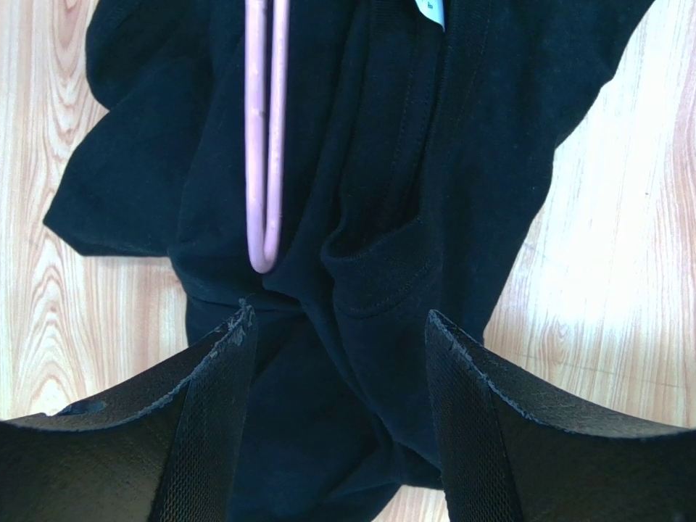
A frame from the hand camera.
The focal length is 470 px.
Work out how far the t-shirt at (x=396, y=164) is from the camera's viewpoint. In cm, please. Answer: 16.7 centimeters
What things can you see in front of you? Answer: I can see a dark piece of clothing with a light-coloured tag, a thin pink looped object, and a surface with a wood-grain pattern.
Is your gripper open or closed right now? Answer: My gripper is open, with a clear gap between its two fingers.
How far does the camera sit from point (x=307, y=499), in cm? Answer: 24.7 centimeters
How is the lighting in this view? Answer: Bright, with glare on the right
